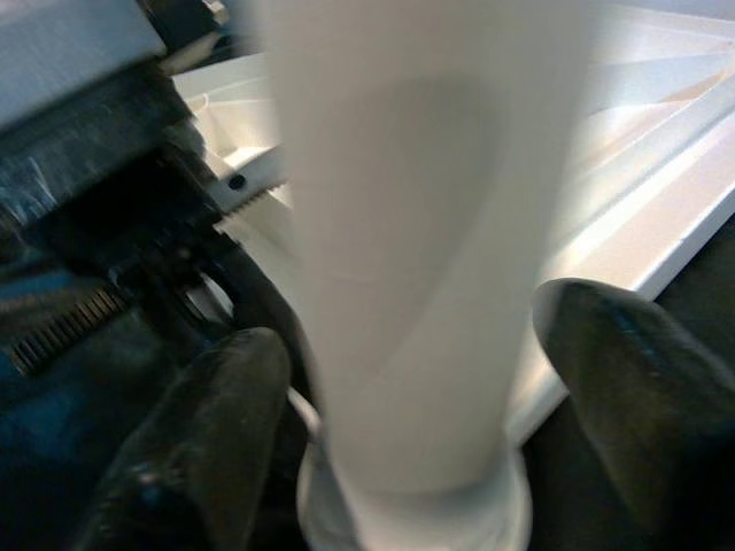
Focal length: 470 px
[INFO] distance from camera to the spot at (186, 437): 6 centimeters
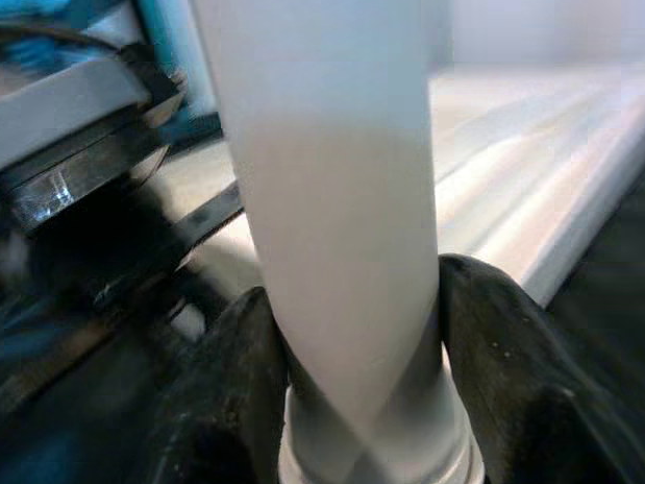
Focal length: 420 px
[INFO] distance from camera to the spot at (255, 130): 7 centimeters
